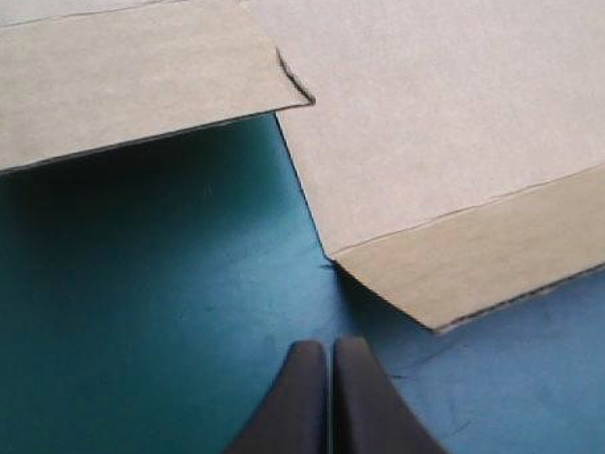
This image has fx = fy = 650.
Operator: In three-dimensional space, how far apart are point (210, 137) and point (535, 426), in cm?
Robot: Around 14.2 cm
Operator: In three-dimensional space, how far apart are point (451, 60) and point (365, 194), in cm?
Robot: Around 6.2 cm
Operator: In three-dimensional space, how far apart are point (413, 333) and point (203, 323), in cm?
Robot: Around 6.7 cm
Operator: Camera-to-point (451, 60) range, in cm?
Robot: Around 23.8 cm
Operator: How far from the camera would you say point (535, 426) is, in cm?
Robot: Around 21.0 cm
